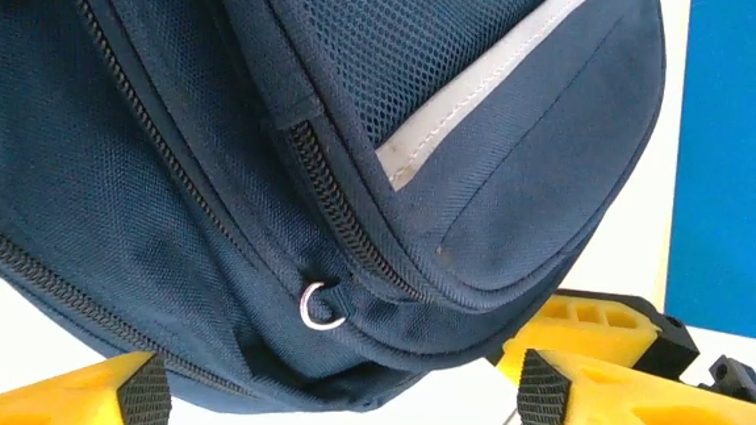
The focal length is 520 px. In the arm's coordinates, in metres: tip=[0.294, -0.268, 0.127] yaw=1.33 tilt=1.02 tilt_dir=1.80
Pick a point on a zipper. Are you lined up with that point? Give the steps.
Zipper: at (337, 208)
Spot straight below the gripper: (176, 323)
Gap right in the picture ≈ 0.014 m
Gap up in the picture ≈ 0.028 m
Picture right, in the arm's axes = (cos(yaw), sin(yaw)) = (cos(1.33), sin(1.33)) = (0.238, 0.971)
Picture up, in the arm's axes = (-sin(yaw), cos(yaw)) = (-0.971, 0.238)
Move = gap right · picture right + gap up · picture up = 0.014 · (0.238, 0.971) + 0.028 · (-0.971, 0.238) = (-0.024, 0.020) m
New position = tip + move = (0.294, -0.268) + (-0.024, 0.020) = (0.270, -0.248) m
Length of the move = √((-0.024)² + 0.020²) = 0.031 m
Lined up (within 0.02 m)? 0.031 ≥ 0.02, so no
